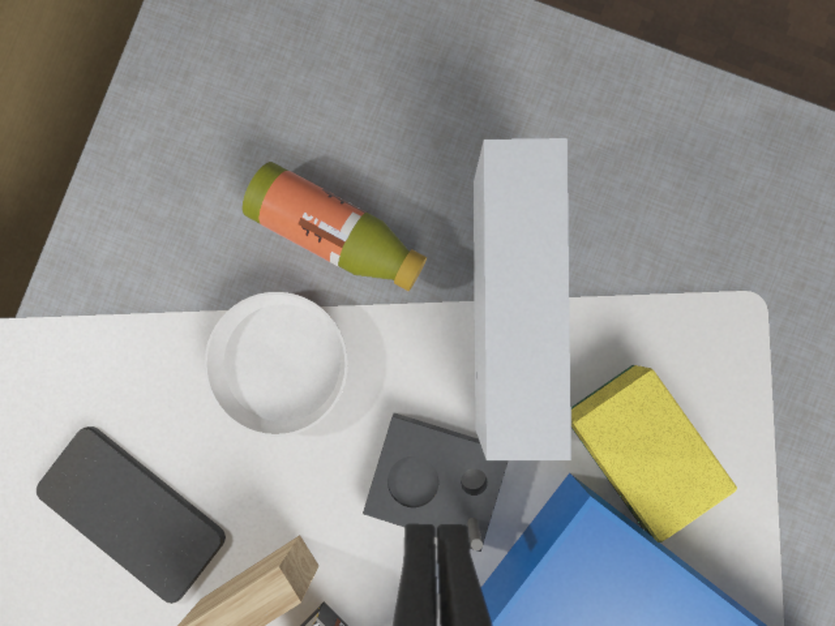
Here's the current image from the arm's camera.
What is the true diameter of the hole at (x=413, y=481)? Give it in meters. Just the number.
0.040
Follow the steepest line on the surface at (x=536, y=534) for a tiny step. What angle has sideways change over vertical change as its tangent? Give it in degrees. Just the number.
0
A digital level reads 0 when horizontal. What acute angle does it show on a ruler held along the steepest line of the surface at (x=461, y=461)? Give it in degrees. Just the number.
0
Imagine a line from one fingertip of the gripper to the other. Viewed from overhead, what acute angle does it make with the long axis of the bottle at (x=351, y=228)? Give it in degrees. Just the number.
28
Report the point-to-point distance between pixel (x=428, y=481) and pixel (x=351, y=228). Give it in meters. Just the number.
0.204
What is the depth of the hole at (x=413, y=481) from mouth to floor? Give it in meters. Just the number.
0.005
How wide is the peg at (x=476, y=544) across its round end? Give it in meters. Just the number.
0.008
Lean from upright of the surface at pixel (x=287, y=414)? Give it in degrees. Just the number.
88
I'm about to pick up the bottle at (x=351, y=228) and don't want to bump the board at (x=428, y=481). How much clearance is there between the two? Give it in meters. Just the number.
0.097
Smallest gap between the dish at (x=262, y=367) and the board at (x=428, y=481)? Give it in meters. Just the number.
0.043
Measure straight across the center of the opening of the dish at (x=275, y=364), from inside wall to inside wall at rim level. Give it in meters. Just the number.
0.108
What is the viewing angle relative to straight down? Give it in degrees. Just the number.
2
